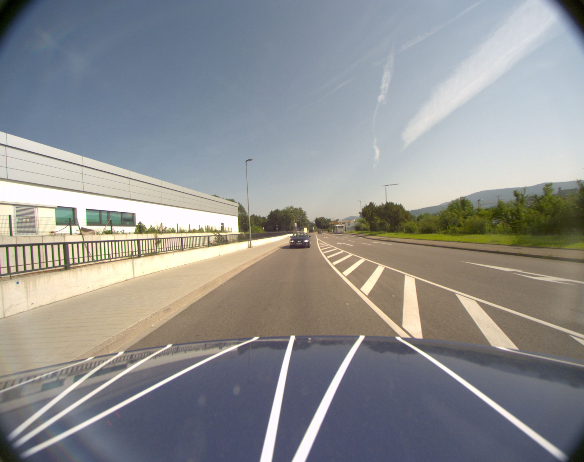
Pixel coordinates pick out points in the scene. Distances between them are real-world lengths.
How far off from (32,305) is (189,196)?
96.4 ft

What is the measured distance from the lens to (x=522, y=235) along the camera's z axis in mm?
16297

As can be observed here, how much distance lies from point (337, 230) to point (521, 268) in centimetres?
6715

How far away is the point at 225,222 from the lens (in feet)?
138

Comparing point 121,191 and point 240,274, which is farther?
point 121,191

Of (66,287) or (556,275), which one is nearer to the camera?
(66,287)

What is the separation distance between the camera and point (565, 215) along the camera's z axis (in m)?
14.9

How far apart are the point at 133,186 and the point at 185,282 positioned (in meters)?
21.4

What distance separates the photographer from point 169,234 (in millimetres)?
21517

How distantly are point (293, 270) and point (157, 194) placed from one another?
24112mm

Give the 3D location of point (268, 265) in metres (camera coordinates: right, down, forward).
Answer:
(-1.22, 1.60, 10.06)

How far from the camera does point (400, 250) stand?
14.7 m

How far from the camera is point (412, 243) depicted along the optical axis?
743 inches

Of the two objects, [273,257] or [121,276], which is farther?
[273,257]

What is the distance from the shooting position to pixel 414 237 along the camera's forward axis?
2315 centimetres

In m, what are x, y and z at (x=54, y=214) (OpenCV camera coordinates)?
(-15.02, -1.16, 12.90)

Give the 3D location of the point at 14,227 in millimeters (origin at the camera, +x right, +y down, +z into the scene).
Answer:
(-15241, -322, 11207)

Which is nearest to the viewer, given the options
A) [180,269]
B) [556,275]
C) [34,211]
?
[556,275]

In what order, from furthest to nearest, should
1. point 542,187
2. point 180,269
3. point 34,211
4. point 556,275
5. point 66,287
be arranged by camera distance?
point 542,187
point 34,211
point 180,269
point 556,275
point 66,287

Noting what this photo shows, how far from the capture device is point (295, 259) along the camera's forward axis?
1195 cm

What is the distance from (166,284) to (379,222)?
45541 millimetres

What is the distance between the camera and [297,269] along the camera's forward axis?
29.3 ft

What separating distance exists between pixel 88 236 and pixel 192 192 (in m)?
18.5
